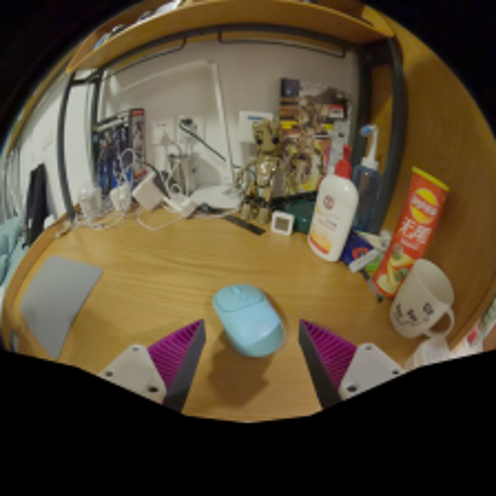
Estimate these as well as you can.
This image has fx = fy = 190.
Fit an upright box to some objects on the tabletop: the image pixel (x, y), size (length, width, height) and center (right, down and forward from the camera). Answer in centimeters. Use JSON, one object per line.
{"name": "light blue computer mouse", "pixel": [246, 315], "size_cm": [9.6, 5.8, 3.3], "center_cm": [-0.1, 8.5, 21.4]}

